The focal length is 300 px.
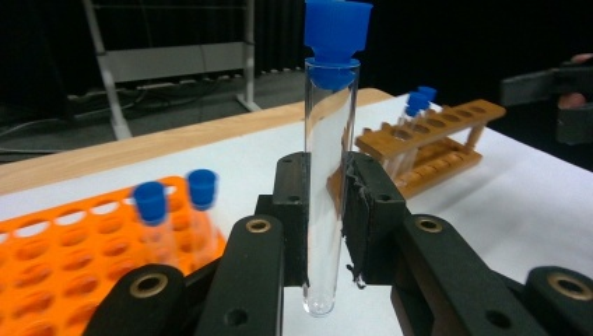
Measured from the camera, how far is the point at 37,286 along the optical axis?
178mm

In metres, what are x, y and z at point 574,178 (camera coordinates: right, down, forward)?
(0.393, 0.014, 0.427)

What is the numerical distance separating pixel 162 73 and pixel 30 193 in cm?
149.1

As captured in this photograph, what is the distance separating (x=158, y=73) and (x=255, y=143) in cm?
144.3

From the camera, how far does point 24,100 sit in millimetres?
1405

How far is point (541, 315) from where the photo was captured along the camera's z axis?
0.176ft

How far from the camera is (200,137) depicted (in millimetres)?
460

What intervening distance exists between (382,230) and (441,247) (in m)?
0.015

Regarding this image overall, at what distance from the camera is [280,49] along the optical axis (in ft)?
7.972

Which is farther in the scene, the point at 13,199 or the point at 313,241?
the point at 13,199

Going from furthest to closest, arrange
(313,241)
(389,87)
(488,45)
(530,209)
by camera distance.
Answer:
(389,87), (488,45), (530,209), (313,241)

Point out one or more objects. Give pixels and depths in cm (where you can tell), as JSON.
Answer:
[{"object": "white bench", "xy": [518, 196], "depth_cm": 37.9}, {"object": "clear test tube", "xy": [329, 189]}]

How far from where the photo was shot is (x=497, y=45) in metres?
0.970

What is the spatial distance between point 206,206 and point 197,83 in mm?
2228

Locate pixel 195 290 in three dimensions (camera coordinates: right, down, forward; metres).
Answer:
(-0.022, 0.027, 0.066)

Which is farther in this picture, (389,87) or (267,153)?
(389,87)

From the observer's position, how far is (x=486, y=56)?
3.303 ft

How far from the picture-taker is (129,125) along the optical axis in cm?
163.4
